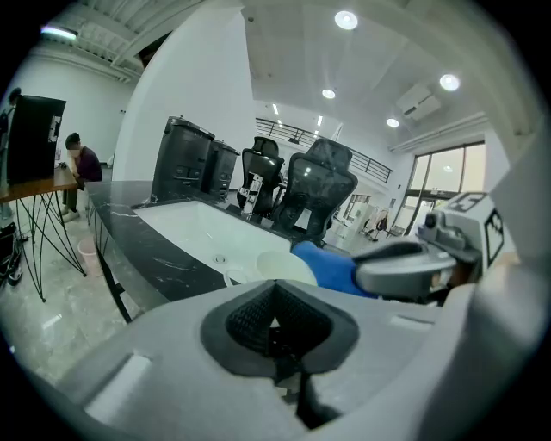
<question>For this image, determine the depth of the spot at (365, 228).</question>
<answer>5259 mm.</answer>
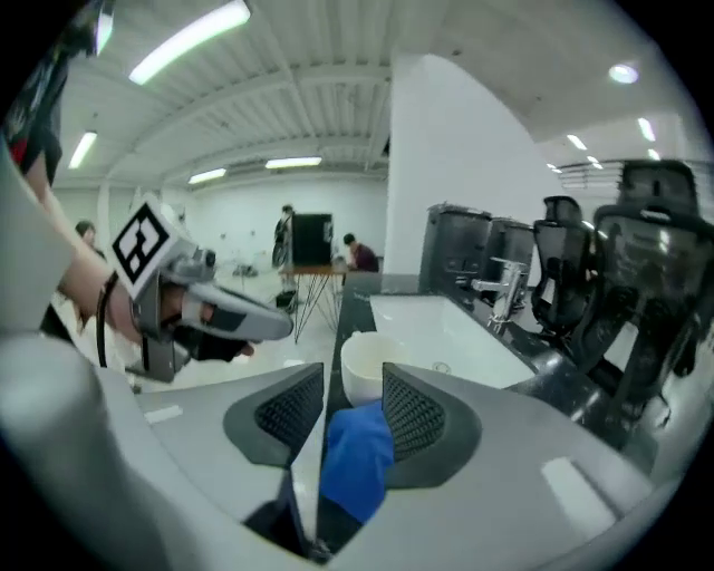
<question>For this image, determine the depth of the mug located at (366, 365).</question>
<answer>211 mm.</answer>
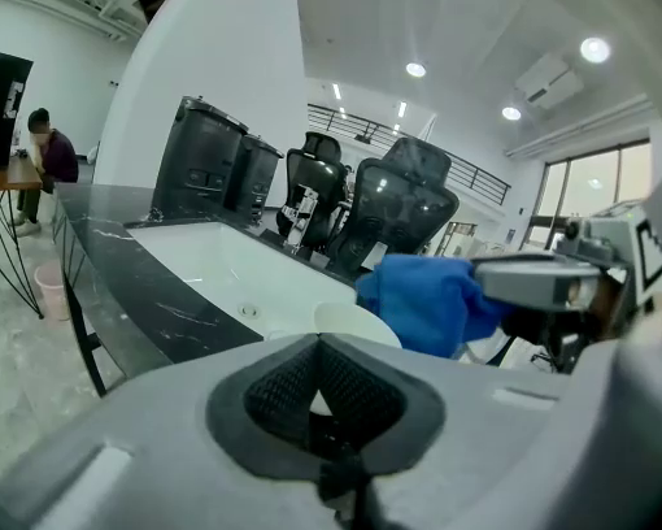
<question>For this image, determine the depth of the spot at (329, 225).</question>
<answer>1411 mm.</answer>
